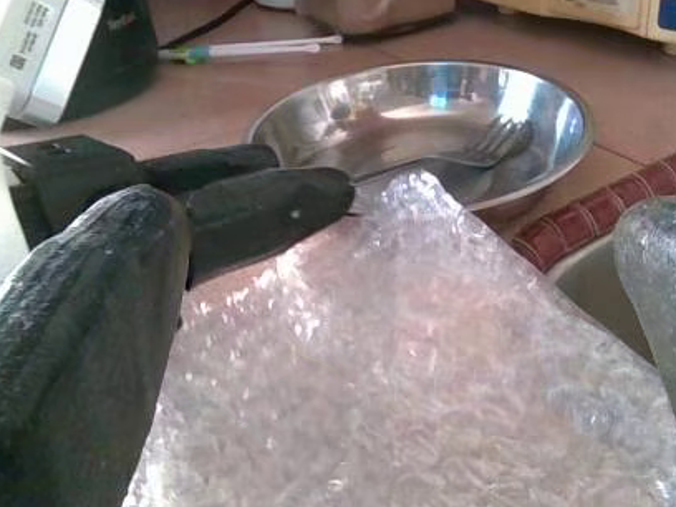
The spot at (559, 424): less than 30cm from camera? Yep
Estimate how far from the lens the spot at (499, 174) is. 31.0cm
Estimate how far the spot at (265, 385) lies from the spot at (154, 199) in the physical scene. 9.5cm
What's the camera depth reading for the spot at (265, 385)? 17.8cm
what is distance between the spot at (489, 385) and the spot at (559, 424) 1.8cm
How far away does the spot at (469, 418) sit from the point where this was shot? 15.1cm
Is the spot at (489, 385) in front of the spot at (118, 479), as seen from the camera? Nope
